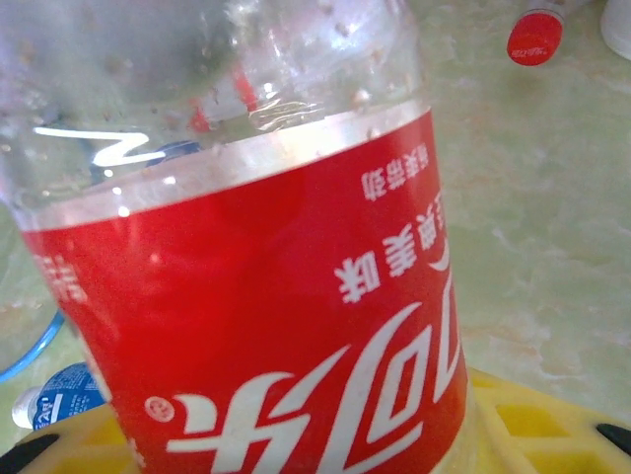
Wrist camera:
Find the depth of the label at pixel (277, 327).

51 millimetres

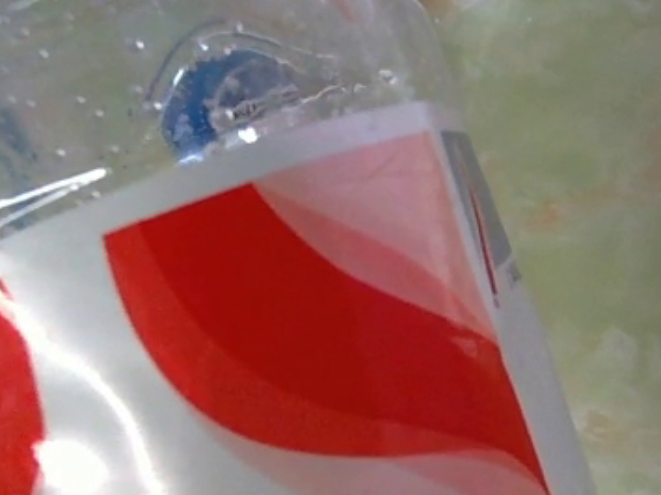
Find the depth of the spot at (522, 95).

285 millimetres

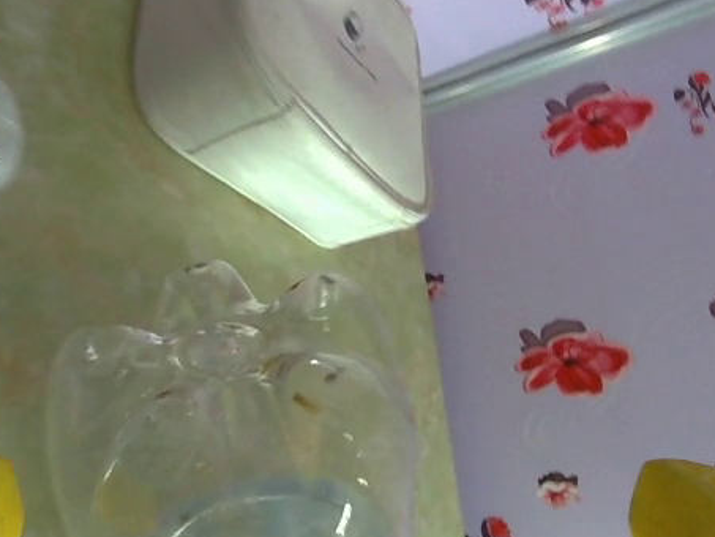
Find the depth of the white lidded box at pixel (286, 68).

352 millimetres

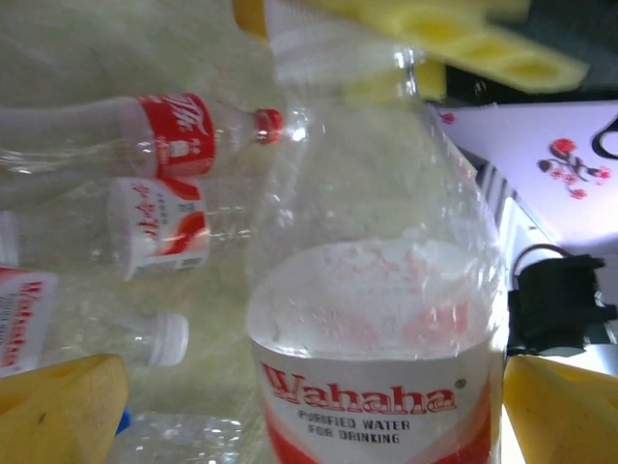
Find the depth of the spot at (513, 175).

649 millimetres

